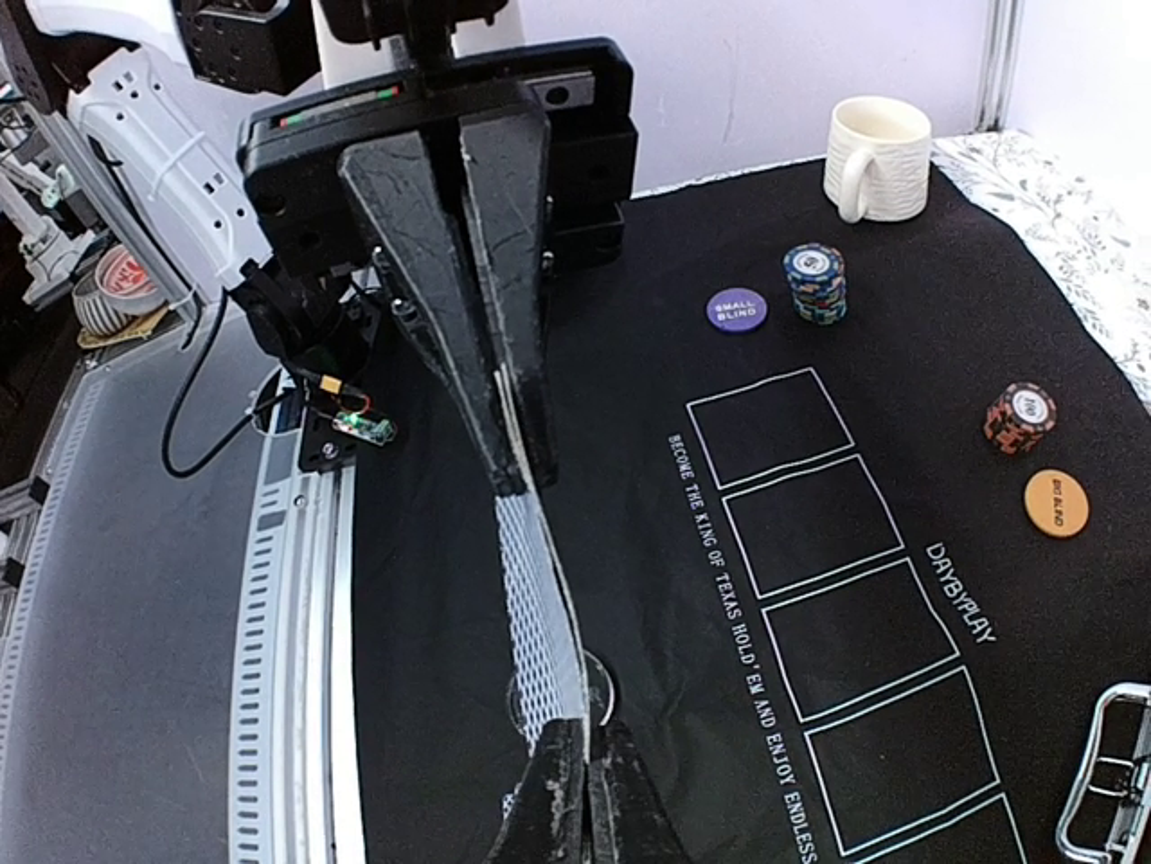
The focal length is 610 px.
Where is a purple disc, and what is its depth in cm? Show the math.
Position in the image: (738, 310)
Edges: (707, 310), (768, 310)
Apparent size = 768 - 707 = 61 px
Actual size ≈ 4.8 cm
Distance from the camera = focal length · actual size / apparent size = 610 · 4.8 / 61 = 48.0 cm
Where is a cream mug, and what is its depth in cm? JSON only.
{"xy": [876, 170], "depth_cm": 44.6}
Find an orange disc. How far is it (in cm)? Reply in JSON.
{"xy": [1056, 504], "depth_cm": 30.6}
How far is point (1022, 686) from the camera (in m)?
0.255
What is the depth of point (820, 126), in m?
0.606
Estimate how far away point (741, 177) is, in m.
0.564
